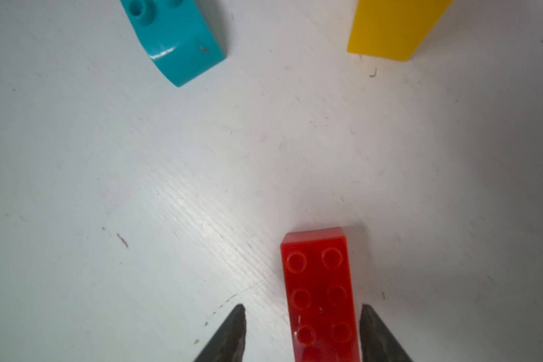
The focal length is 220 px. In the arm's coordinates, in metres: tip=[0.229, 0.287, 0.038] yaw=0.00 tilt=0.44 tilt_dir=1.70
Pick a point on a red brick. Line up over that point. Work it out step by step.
Red brick: pixel (319, 302)
Spot straight below the gripper: (300, 311)
Gap right in the image ≈ 0.009 m
Gap up in the image ≈ 0.003 m
Image right, in the arm's axes = (cos(yaw), sin(yaw)) = (cos(0.00), sin(0.00)) = (1.000, 0.000)
Image up, in the arm's axes = (-sin(yaw), cos(yaw)) = (0.000, 1.000)
Move = gap right × image right + gap up × image up = 0.009 × (1.000, 0.000) + 0.003 × (0.000, 1.000) = (0.009, 0.003) m
New position = tip + move = (0.229, 0.287) + (0.009, 0.003) = (0.238, 0.290) m
Distance to move = √(0.009² + 0.003²) = 0.009 m
Already lined up (within 0.02 m)? 0.009 < 0.02, so yes
